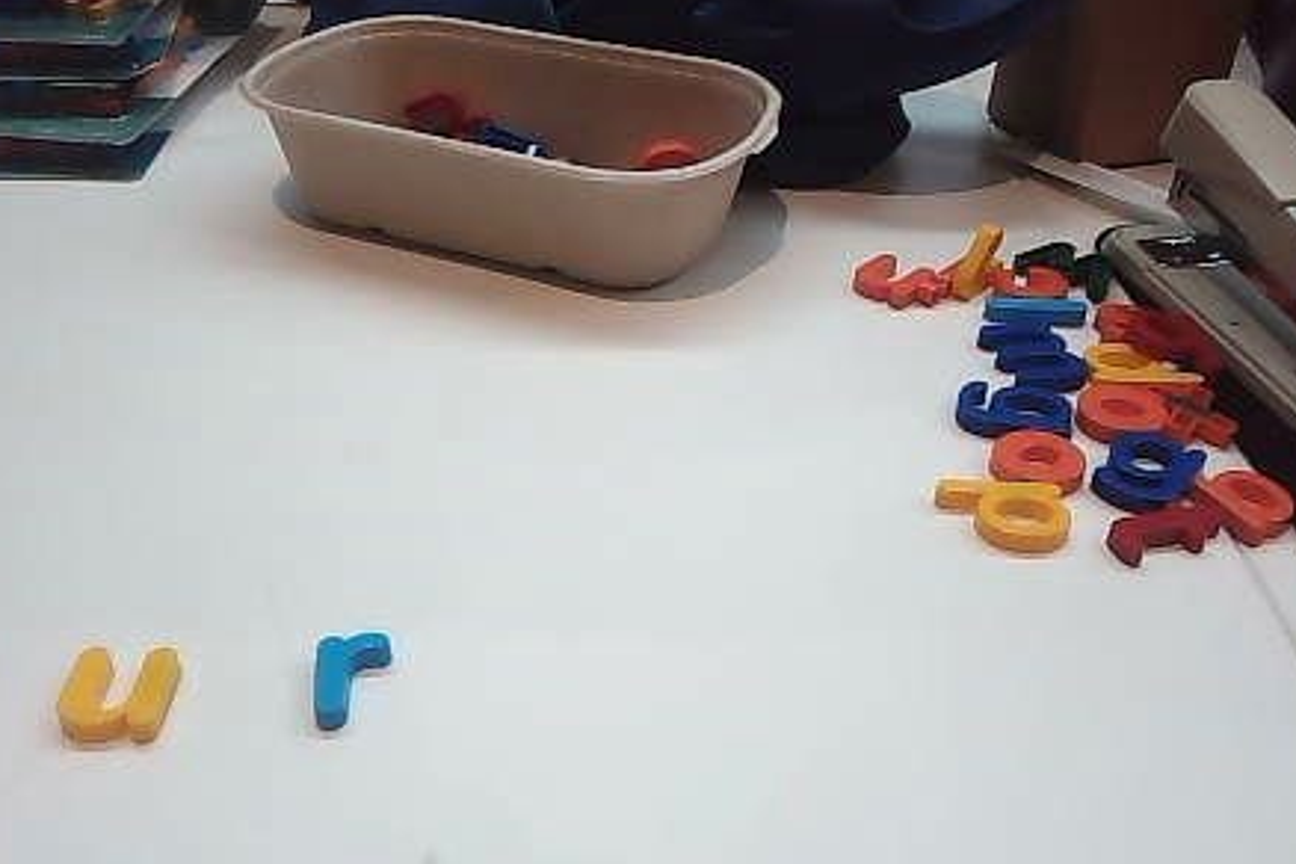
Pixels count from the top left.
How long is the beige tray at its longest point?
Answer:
0.168 m end to end.
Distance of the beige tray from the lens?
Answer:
Roughly 0.428 m.
